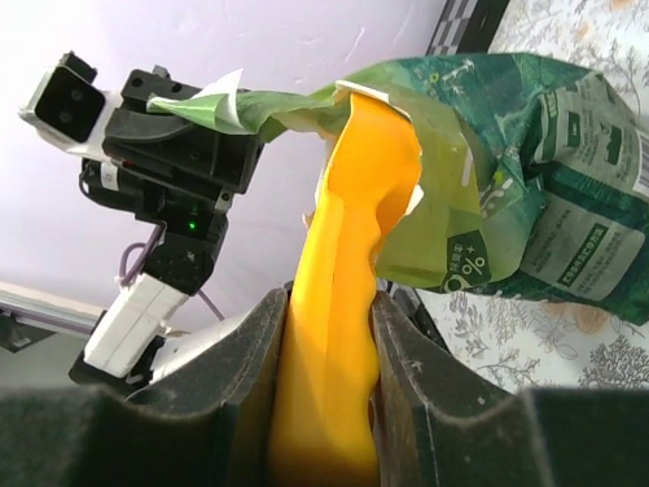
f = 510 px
**Question:** Need to know if the spot at pixel (617, 8) is further from the camera than the spot at pixel (236, 262).
**Answer:** nope

**Question:** Could you check which is nearer to the camera, the spot at pixel (413, 477) or the spot at pixel (305, 337)?
**Answer:** the spot at pixel (413, 477)

**Question:** what's the real distance the spot at pixel (617, 8) to the spot at pixel (413, 477)
No need to be exact.
**Answer:** 43 cm

**Question:** Say how far the spot at pixel (236, 262) is from the spot at pixel (87, 114). No need to be exact.
**Answer:** 51 cm

**Question:** How far away does the spot at pixel (87, 114) sit from the point where this was shot? No need to be exact.
**Answer:** 36 cm

**Question:** Figure out whether the spot at pixel (42, 117) or the spot at pixel (588, 99) is nearer the camera.
**Answer:** the spot at pixel (588, 99)

